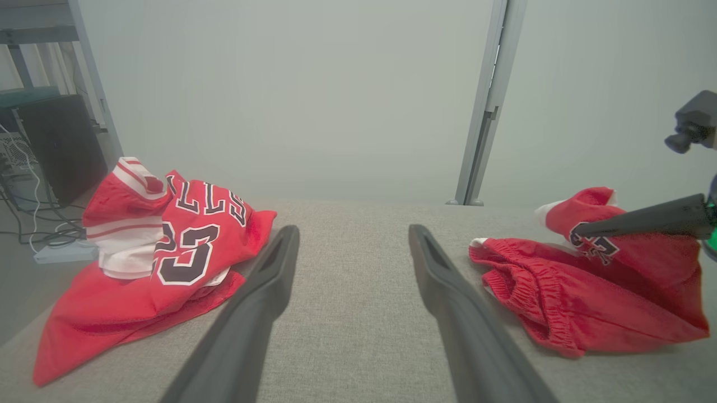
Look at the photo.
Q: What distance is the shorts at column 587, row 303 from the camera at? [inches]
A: approx. 8.5 inches
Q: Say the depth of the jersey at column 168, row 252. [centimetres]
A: approx. 26.3 centimetres
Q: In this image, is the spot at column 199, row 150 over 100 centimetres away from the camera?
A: no
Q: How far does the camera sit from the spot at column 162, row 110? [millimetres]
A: approx. 714 millimetres
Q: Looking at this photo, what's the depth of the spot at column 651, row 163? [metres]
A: approx. 0.762 metres
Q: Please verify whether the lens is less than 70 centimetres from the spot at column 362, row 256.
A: yes
